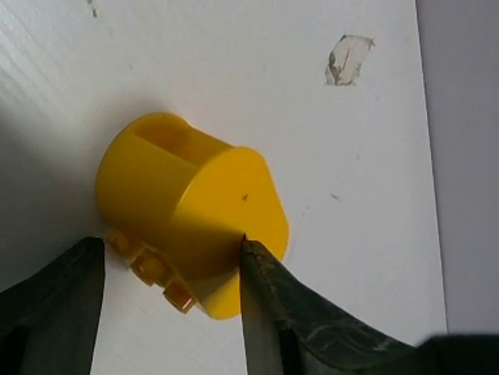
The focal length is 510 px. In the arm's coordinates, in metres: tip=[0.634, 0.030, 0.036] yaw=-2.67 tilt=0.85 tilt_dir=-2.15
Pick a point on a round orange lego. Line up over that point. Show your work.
Round orange lego: pixel (184, 201)
Where the gripper would land: (169, 250)
Gap right in the image ≈ -0.007 m, after correcting for the viewing angle (in raw pixels, the point is right of the landing spot)
Gap up in the image ≈ 0.025 m
Image right, in the arm's axes = (cos(yaw), sin(yaw)) = (cos(-2.67), sin(-2.67)) = (-0.891, -0.454)
Image up, in the arm's axes = (-sin(yaw), cos(yaw)) = (0.454, -0.891)
Move = gap right × image right + gap up × image up = -0.007 × (-0.891, -0.454) + 0.025 × (0.454, -0.891) = (0.018, -0.019) m
New position = tip + move = (0.634, 0.030) + (0.018, -0.019) = (0.652, 0.011) m
Distance to move = √(0.018² + (-0.019)²) = 0.026 m
Lined up already (within 0.02 m)? 0.026 ≥ 0.02, so no
